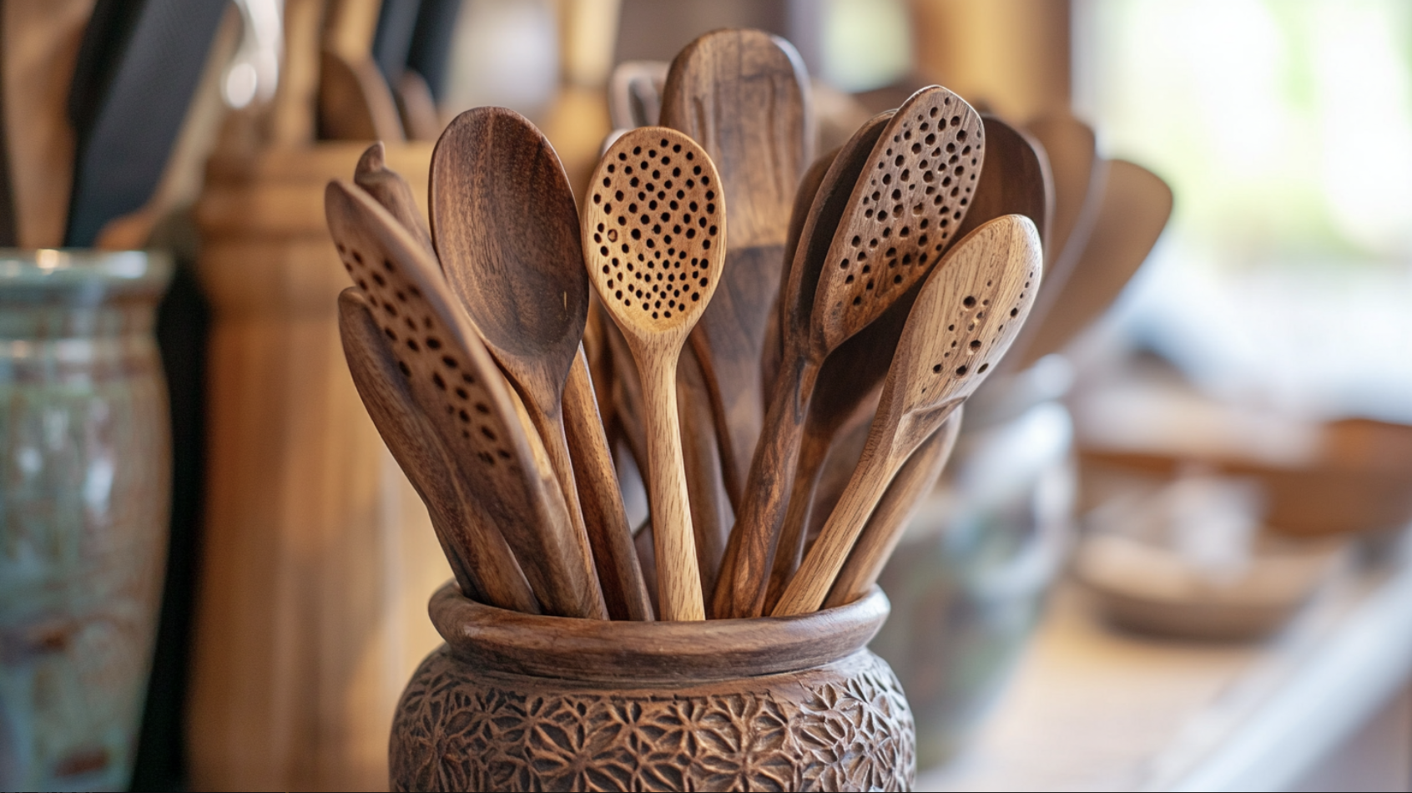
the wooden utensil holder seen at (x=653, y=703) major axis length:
149 millimeters
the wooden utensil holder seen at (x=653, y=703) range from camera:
512 millimeters
